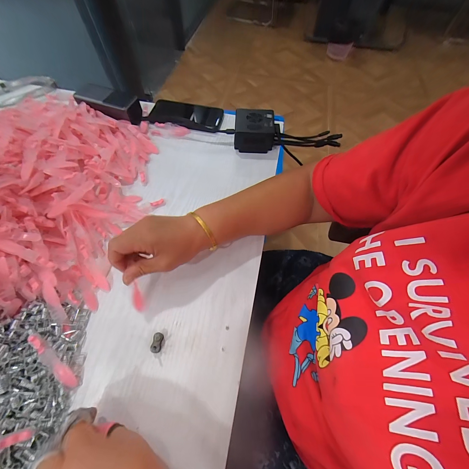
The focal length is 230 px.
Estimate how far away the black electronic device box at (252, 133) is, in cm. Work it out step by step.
Edge pixels: (254, 109), (254, 153)
True size ≈ 9.0 cm
Apparent size = 153 - 109 = 44 px
Distance = focal length × true size / apparent size = 230 × 9.0 / 44 = 47.0 cm
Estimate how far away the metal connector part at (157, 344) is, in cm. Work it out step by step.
Edge pixels: (160, 332), (154, 353)
True size ≈ 2.9 cm
Apparent size = √((160 - 154)² + (353 - 332)²) = 22 px
Distance = focal length × true size / apparent size = 230 × 2.9 / 22 = 30.3 cm
